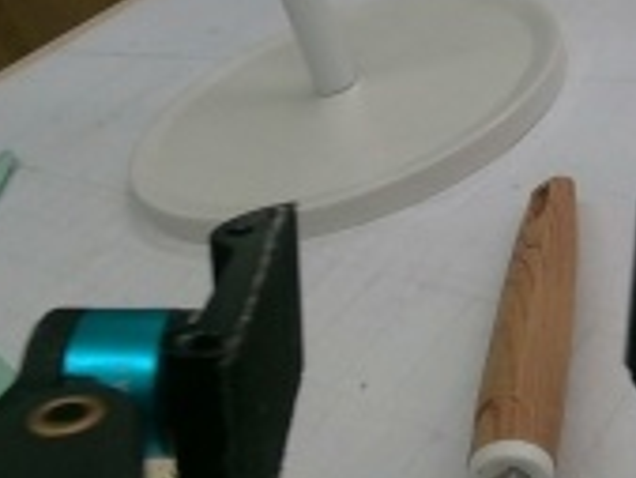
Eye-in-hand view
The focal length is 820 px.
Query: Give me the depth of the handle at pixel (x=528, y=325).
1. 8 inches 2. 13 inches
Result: 1
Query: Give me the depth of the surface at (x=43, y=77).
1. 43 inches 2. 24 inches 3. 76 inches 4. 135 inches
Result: 2
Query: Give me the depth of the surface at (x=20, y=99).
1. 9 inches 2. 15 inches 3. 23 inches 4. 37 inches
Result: 3
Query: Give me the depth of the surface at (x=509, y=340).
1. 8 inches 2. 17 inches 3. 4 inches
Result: 1
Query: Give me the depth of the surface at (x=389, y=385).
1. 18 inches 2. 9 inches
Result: 2
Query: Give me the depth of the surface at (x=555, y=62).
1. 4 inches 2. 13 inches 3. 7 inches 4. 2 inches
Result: 2
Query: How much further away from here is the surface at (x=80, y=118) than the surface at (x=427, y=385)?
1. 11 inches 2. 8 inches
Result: 1
